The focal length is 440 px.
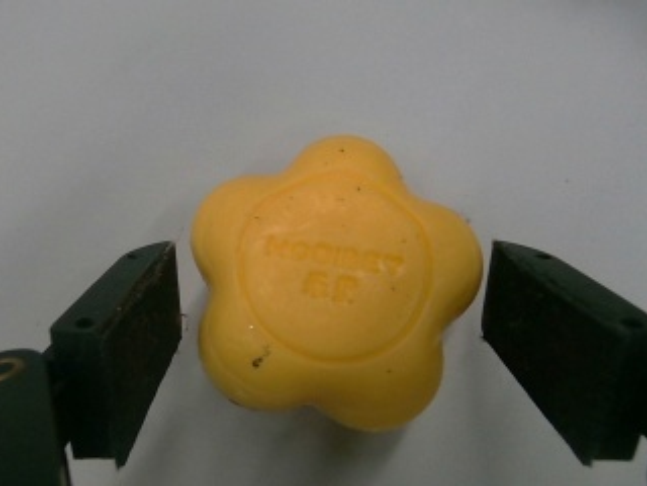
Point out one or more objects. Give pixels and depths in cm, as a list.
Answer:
- flower-shaped soap [338,282]: 8.7 cm

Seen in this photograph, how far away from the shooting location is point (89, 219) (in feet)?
0.404

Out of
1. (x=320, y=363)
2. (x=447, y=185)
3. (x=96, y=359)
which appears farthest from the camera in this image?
(x=447, y=185)

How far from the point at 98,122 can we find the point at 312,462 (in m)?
0.117

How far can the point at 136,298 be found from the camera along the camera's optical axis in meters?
0.072

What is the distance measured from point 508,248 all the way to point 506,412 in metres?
0.049

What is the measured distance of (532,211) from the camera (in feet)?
0.432

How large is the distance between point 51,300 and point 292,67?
10.1cm

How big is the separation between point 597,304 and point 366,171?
48 millimetres

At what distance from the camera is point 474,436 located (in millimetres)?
113

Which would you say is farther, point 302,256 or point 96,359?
point 302,256

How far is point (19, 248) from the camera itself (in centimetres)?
11.9

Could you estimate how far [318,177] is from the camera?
9.5cm

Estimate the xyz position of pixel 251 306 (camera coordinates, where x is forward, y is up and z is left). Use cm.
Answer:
(8.5, -1.2, 1.4)

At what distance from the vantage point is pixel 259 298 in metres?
0.085

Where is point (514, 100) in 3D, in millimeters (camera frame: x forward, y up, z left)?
(142, 45, -59)

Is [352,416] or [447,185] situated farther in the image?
[447,185]

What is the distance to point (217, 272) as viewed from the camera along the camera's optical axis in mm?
89
